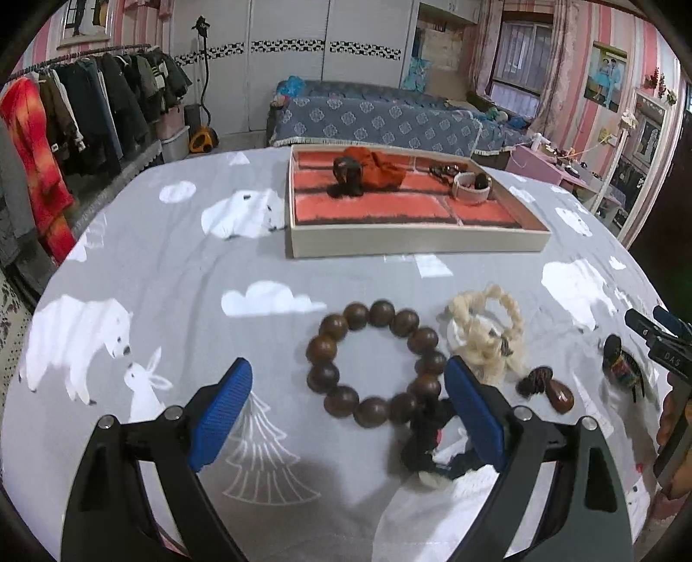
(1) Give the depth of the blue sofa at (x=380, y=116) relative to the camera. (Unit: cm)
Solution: 132.3
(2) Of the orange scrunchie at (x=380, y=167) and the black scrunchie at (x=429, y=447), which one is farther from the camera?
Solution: orange scrunchie
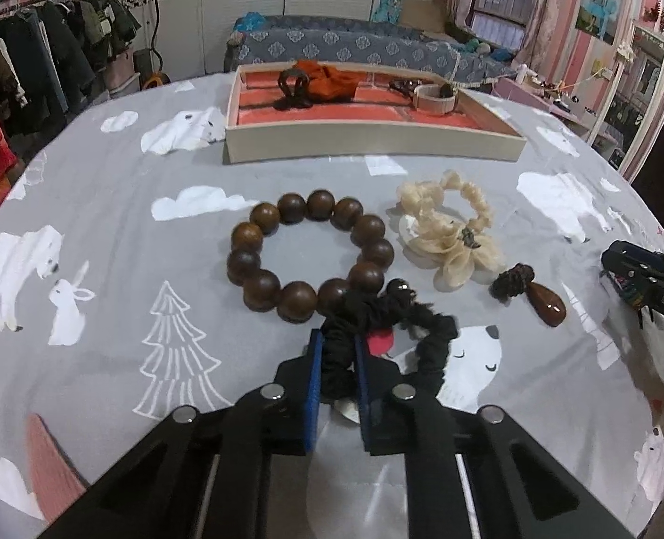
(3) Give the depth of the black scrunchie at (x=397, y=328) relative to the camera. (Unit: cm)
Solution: 14.7
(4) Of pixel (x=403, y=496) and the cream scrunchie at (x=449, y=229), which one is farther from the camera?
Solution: cream scrunchie at (x=449, y=229)
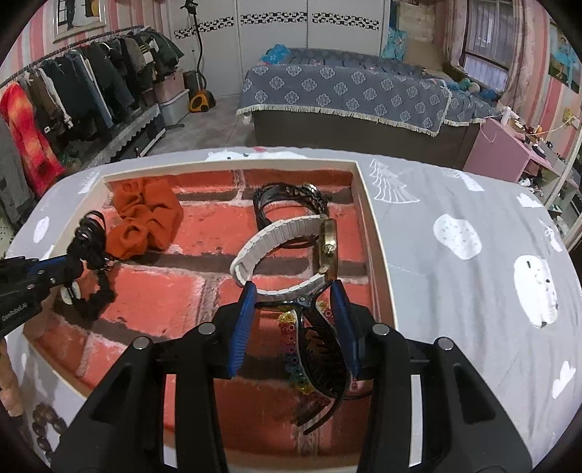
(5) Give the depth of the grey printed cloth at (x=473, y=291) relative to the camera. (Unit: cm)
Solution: 14.2
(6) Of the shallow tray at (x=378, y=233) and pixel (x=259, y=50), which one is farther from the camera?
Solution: pixel (x=259, y=50)
